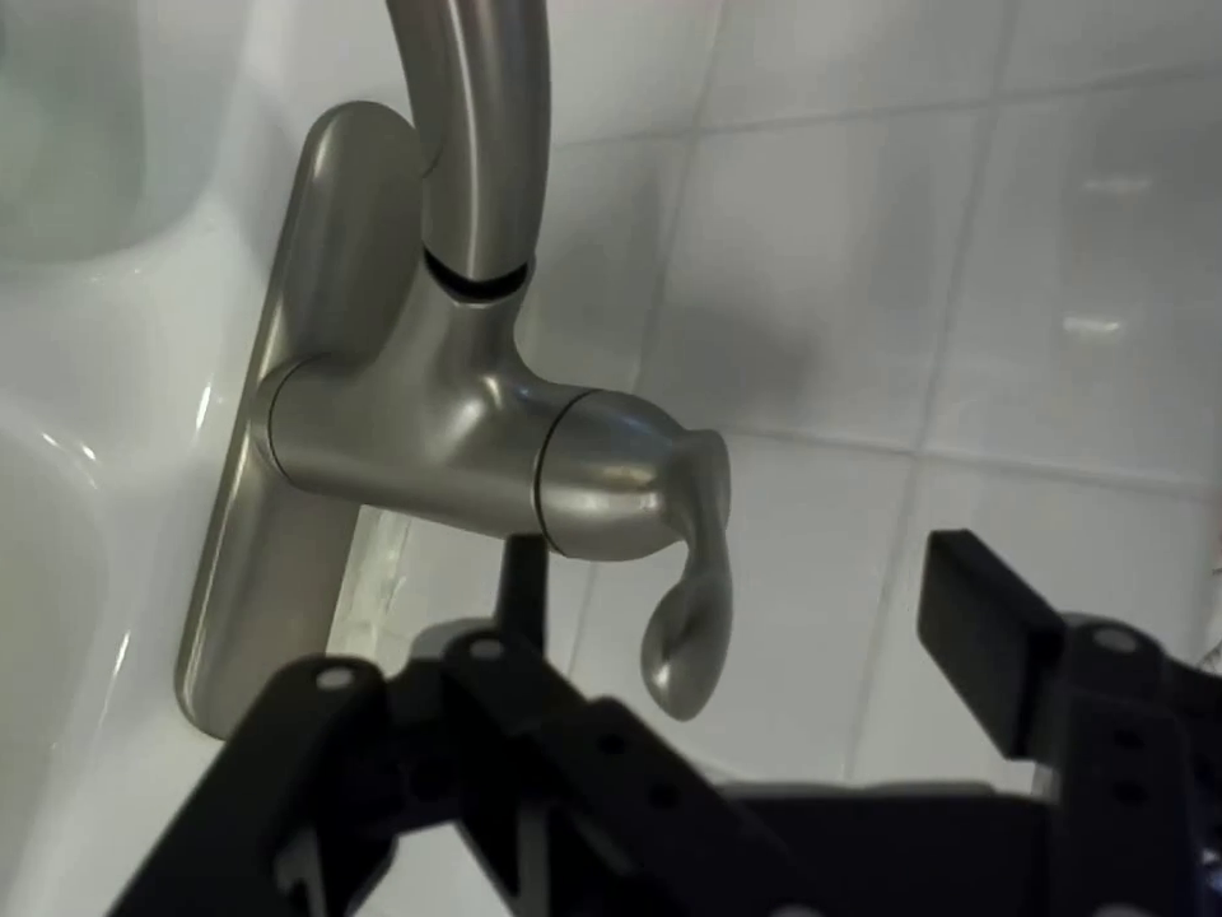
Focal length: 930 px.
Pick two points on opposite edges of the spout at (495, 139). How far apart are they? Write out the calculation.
True span: about 2.9 cm
Edge pixels: (422, 142), (549, 137)
Span in the image = sqrt((549 - 422)^2 + (142 - 137)^2) = 127 px
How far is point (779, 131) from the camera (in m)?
0.330
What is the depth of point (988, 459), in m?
0.268
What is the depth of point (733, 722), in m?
0.306
